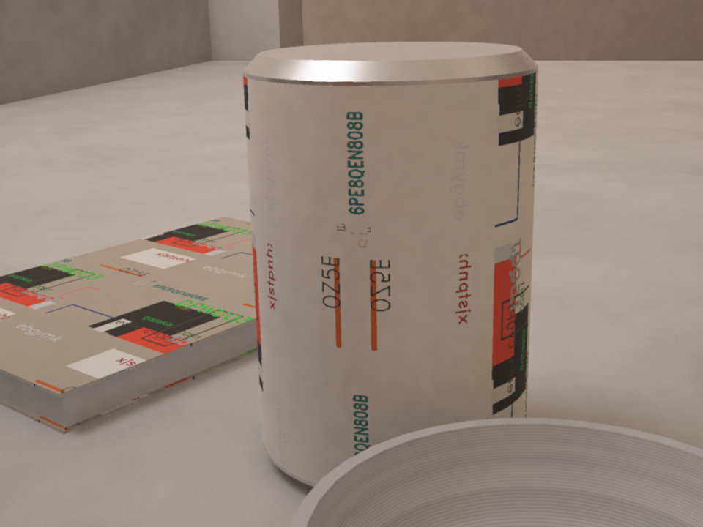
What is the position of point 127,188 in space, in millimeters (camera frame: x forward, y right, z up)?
(621, -147, 49)

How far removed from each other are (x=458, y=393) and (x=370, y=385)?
22 millimetres

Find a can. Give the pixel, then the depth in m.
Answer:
[389, 241], 0.216 m

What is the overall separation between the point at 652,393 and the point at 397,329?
0.387 feet

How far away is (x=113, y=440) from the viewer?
0.909 ft

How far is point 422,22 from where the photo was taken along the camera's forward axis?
2.762 meters

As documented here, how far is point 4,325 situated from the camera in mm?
336

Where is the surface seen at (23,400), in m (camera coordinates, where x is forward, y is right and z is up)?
(0.297, -0.103, -0.043)

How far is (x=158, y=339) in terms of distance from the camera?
31.9 centimetres

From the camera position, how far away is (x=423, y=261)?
8.57 inches

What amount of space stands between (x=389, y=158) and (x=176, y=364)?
0.135 meters

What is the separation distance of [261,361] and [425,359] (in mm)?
49

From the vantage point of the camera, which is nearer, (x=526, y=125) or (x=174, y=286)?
(x=526, y=125)

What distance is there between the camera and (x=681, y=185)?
59.3cm

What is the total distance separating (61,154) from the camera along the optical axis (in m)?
0.754

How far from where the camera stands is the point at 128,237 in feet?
1.641

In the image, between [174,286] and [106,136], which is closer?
[174,286]

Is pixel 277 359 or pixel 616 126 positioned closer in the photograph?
pixel 277 359
